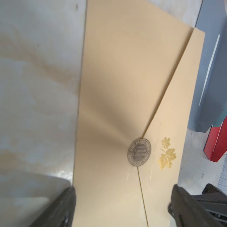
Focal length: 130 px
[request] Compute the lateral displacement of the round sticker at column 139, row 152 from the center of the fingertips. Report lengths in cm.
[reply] Right: 1.8 cm.
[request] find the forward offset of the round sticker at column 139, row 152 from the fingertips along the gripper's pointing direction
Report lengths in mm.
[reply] 32 mm.
